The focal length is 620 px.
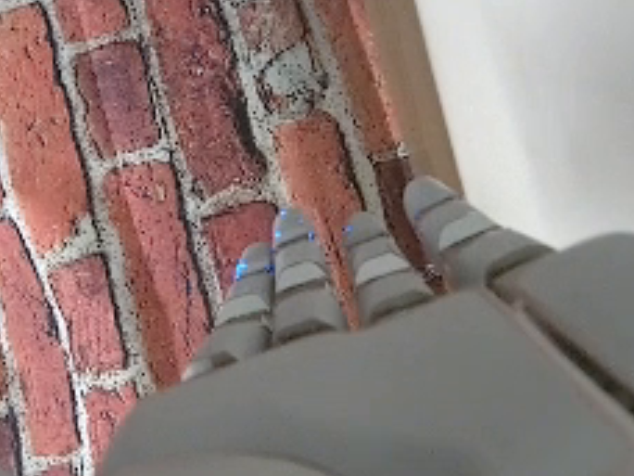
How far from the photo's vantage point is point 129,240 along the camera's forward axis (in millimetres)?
460

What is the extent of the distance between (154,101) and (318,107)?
131mm

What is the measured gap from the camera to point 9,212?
1.513 feet

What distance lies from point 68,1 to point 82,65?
5.3cm

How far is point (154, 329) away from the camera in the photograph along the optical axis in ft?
1.51

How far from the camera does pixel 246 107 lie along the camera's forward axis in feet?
1.59

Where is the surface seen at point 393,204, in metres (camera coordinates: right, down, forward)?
(0.056, -0.026, 0.508)

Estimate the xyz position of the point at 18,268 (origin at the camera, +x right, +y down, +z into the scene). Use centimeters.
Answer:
(-24.6, 2.4, 47.5)

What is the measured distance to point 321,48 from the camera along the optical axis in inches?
19.92

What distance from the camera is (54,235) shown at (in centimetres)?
45.1

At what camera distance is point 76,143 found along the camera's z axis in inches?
18.14

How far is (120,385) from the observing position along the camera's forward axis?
1.514 feet

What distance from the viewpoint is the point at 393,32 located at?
0.45 m

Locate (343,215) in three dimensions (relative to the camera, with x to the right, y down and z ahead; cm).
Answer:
(1.6, -1.7, 49.2)
